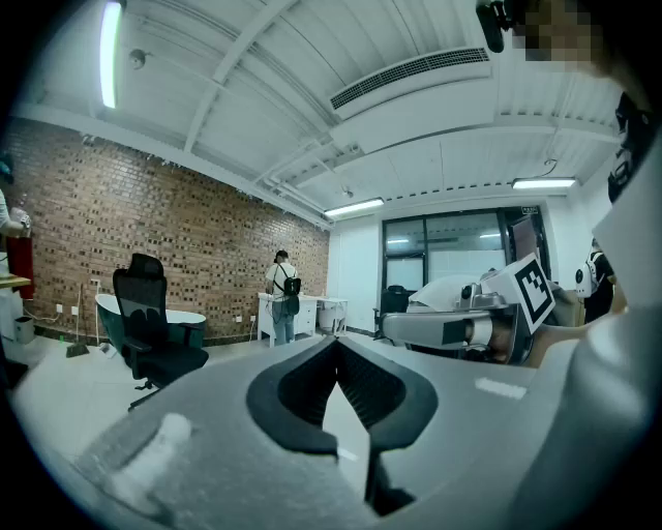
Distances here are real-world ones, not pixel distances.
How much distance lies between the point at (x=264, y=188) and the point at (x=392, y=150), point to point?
Around 212.9 cm.
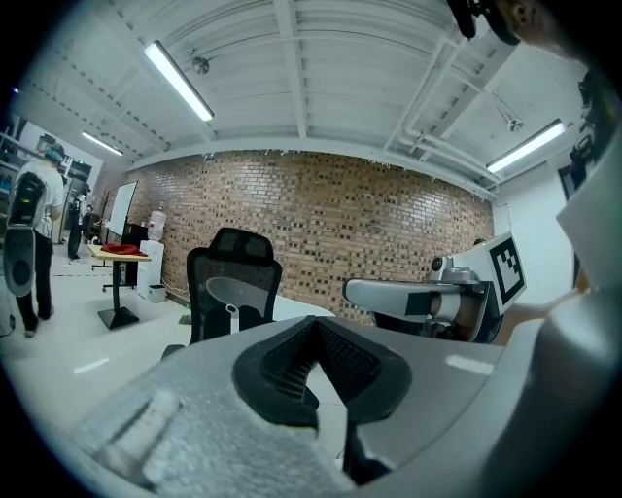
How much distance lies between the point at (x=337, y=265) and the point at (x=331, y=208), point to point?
Around 65.4 cm.
